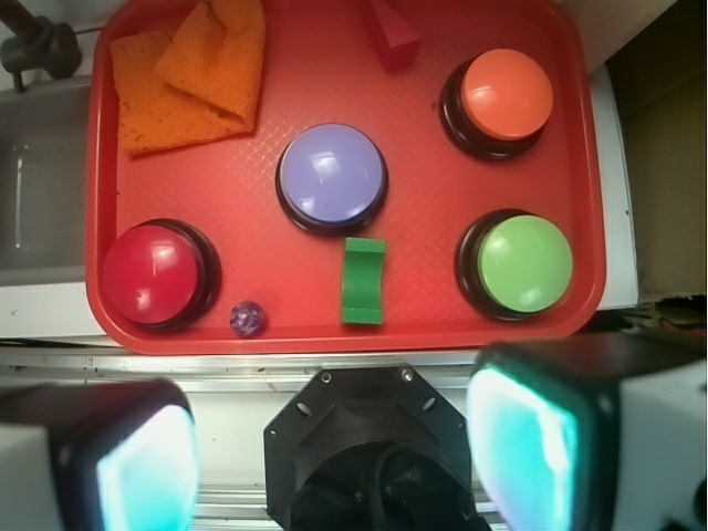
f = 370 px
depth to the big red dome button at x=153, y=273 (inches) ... 9.8
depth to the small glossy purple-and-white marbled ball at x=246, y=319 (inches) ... 10.2
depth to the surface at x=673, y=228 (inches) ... 10.5
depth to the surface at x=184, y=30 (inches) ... 10.5
